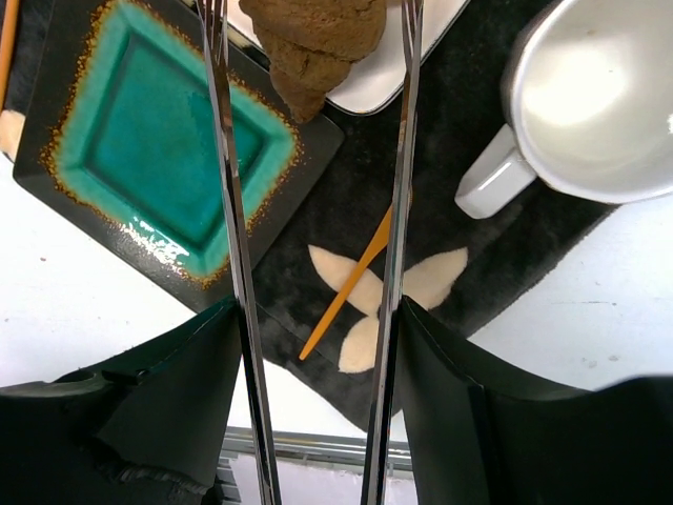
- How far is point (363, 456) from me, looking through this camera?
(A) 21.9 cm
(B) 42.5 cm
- B
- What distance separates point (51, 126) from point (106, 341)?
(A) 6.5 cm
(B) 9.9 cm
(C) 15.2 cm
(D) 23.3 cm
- D
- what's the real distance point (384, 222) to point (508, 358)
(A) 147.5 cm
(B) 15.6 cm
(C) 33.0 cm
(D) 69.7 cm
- B
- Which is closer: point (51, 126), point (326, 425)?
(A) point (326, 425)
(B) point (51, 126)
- B
